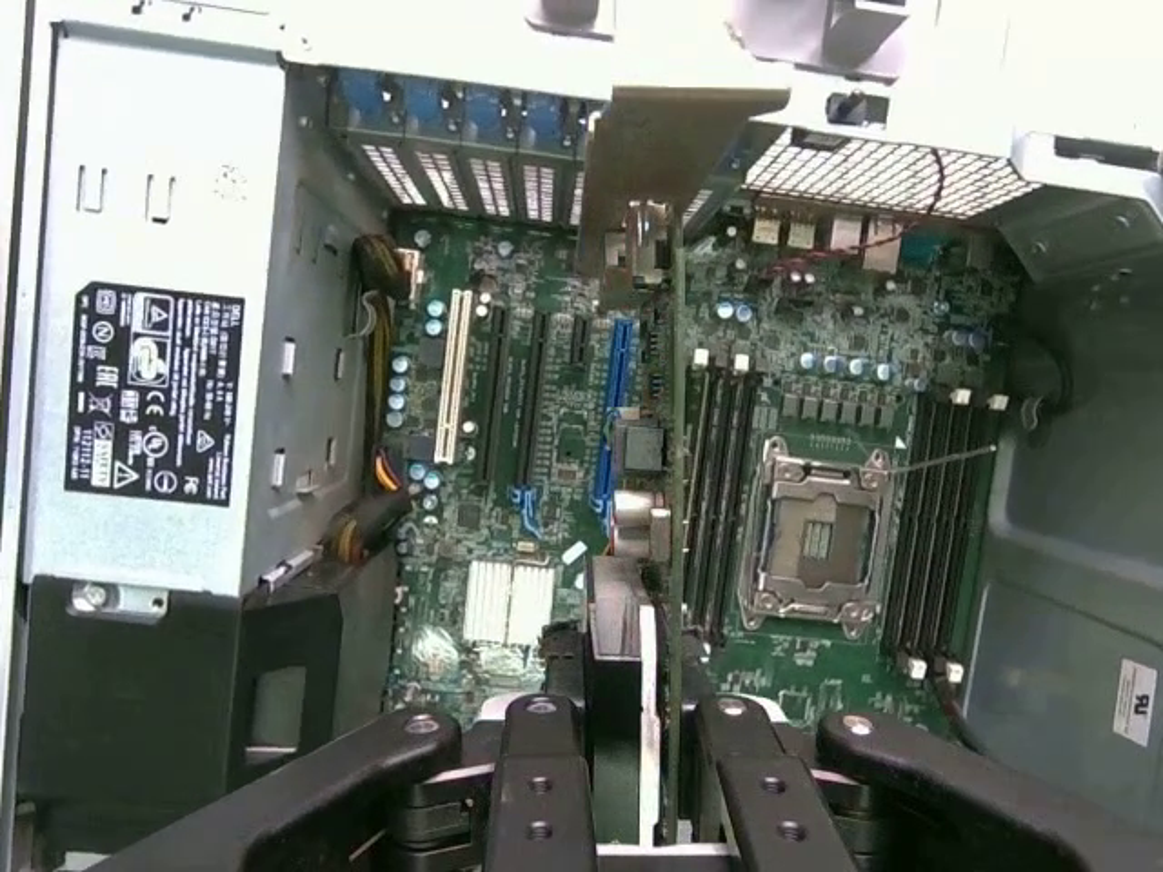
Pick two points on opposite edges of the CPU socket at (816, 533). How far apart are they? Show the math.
Real span ≈ 8.3 cm
Edges: (806, 618), (826, 461)
Span in the image = √((826 − 806)² + (618 − 461)²) = 158 px
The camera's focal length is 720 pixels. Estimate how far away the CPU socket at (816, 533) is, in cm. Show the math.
Distance = focal length × real span ÷ span in the image = 720 × 8.3 ÷ 158 = 37.8 cm
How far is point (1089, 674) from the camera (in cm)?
30.3
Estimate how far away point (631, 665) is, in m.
0.12
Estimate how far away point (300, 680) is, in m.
0.25
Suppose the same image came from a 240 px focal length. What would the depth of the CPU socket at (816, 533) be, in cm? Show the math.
Distance = focal length × real span ÷ span in the image = 240 × 8.3 ÷ 158 = 12.6 cm
